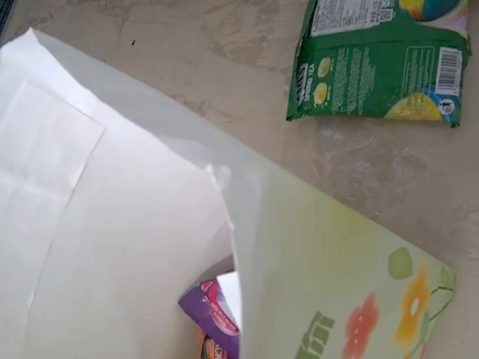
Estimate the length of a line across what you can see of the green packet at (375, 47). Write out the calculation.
Real span ≈ 14.6 cm
Edges: (297, 44), (469, 51)
Apparent span = √((469 - 297)² + (51 - 44)²) = 172 px
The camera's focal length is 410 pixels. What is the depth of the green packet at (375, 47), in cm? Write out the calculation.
Depth = focal length × real span / apparent span = 410 × 14.6 / 172 = 34.8 cm
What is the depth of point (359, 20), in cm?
36.6
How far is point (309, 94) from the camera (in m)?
0.37
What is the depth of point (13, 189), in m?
0.18
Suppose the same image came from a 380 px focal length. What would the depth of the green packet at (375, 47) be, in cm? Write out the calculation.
Depth = focal length × real span / apparent span = 380 × 14.6 / 172 = 32.3 cm
